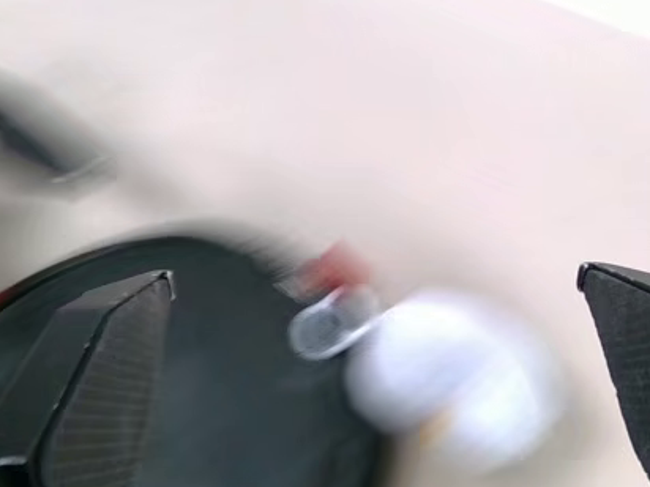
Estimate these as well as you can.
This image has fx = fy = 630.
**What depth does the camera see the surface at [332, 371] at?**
Around 8 inches

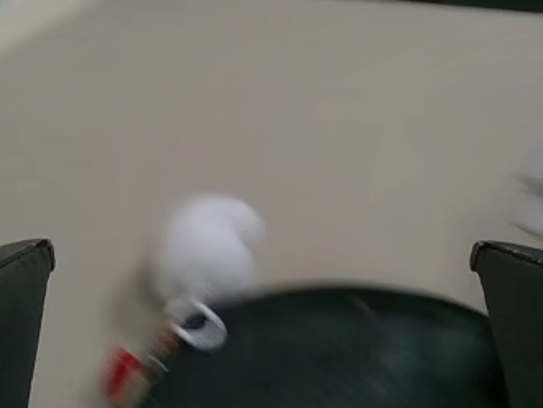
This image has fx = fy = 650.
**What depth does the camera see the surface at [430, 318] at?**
Around 11 inches

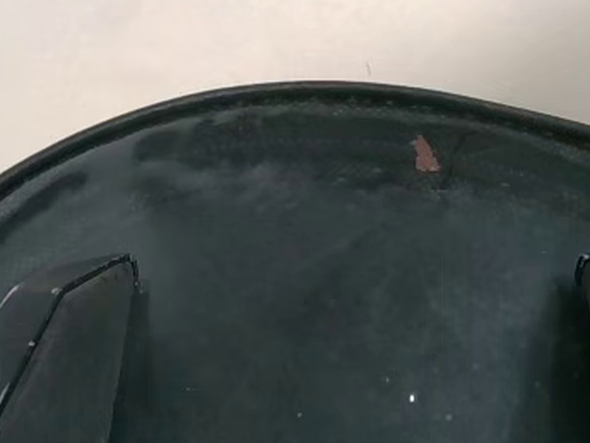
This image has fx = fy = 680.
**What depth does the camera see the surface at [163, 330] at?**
Around 4 inches

